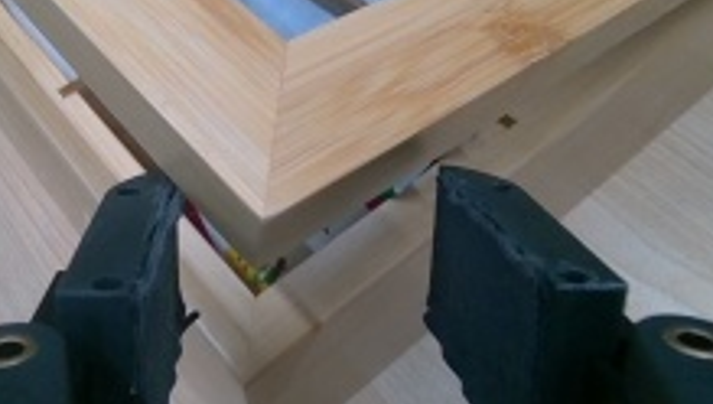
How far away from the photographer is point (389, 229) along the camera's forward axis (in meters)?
0.133

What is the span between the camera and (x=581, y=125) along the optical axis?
17.4cm

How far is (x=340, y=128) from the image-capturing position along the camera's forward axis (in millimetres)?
95

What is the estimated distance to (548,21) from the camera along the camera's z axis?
0.412ft

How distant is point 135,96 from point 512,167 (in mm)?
87

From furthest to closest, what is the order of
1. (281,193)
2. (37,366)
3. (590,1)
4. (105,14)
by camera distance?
(590,1)
(105,14)
(281,193)
(37,366)

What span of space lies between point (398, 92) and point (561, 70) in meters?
0.042

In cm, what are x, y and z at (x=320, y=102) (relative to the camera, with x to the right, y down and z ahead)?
(-0.5, -1.4, 9.8)

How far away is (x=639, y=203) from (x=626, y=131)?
0.122 ft

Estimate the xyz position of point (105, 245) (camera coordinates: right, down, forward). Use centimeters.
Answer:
(-2.8, 0.5, 7.7)

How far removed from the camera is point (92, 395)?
71 mm

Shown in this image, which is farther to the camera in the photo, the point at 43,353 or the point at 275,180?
the point at 275,180

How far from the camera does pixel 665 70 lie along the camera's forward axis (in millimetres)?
195

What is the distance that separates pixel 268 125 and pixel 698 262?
18.0 centimetres

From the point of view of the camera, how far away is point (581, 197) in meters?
0.234

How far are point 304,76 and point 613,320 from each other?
52 millimetres

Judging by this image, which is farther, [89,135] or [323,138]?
[89,135]

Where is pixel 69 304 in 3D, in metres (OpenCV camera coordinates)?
(-0.029, 0.010, 0.068)

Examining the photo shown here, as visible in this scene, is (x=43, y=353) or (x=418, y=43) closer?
(x=43, y=353)

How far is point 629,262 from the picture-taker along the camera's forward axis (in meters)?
0.229

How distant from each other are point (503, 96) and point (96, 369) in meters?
0.075

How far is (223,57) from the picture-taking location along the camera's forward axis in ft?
0.339

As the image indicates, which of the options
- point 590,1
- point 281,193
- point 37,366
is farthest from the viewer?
point 590,1
